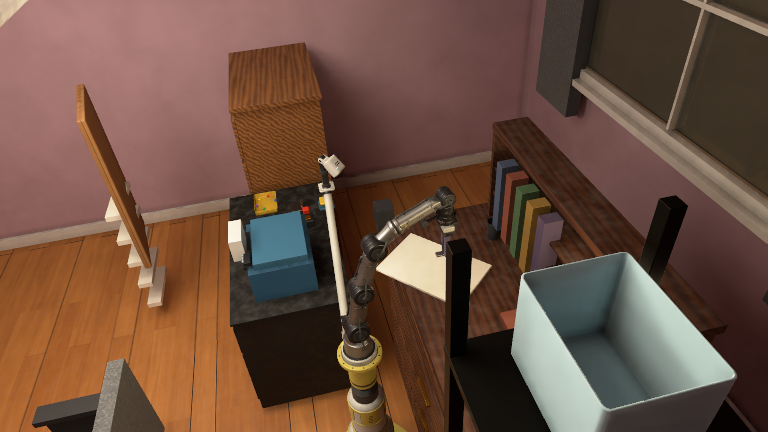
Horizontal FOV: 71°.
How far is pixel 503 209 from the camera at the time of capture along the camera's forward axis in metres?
2.145

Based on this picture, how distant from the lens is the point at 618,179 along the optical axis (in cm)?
328.7

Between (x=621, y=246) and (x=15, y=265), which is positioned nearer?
(x=621, y=246)

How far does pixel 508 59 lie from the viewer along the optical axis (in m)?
4.155

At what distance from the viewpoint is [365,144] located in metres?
4.319

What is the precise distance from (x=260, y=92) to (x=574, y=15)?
6.158ft

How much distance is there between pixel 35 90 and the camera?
351.0 cm

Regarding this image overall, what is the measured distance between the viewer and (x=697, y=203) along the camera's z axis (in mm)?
2664

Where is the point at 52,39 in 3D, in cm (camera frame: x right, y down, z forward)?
(-207.6, -110.5, 335.4)

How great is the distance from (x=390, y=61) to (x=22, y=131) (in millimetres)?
2589

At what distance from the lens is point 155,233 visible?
13.637 feet

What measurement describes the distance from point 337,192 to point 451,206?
2747mm

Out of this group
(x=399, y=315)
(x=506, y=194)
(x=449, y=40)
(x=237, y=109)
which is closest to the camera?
(x=506, y=194)

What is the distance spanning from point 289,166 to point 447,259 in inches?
94.34

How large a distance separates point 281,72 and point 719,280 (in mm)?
2626

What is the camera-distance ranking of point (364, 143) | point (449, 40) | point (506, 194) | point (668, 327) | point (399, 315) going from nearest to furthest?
point (668, 327) < point (506, 194) < point (399, 315) < point (449, 40) < point (364, 143)

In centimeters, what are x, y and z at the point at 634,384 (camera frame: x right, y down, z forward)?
(46.8, 31.5, 100.0)

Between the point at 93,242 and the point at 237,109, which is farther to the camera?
the point at 93,242

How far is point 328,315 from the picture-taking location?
8.391ft

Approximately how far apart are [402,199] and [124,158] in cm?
210.5

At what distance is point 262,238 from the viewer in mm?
2552

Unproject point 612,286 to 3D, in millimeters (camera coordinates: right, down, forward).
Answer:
(435, 134, 1021)
